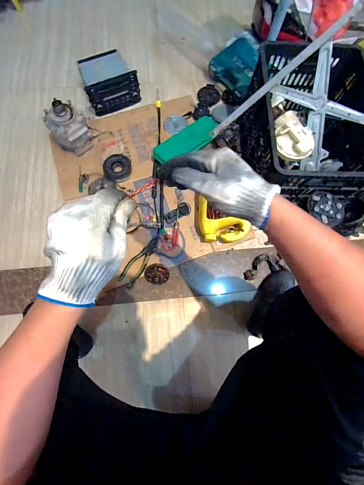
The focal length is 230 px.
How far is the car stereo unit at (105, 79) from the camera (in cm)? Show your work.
Opposite edges: (101, 53), (119, 111)
Real size parallel to the image plane ≈ 25.4 cm
Size in the image = sqrt((119 - 101)^2 + (111 - 53)^2) = 61 px
Distance from the camera = focal length * real size / size in the image = 230 * 25.4 / 61 = 95.8 cm
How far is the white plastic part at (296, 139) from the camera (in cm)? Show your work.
Opposite edges: (291, 110), (291, 161)
Real size parallel to the image plane ≈ 15.1 cm
Size in the image = 161 - 110 = 51 px
Distance from the camera = focal length * real size / size in the image = 230 * 15.1 / 51 = 68.1 cm
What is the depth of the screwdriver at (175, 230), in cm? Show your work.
Opposite edges: (177, 215), (177, 246)
Real size parallel to the image plane ≈ 11.4 cm
Size in the image = 246 - 215 = 31 px
Distance from the camera = focal length * real size / size in the image = 230 * 11.4 / 31 = 84.6 cm
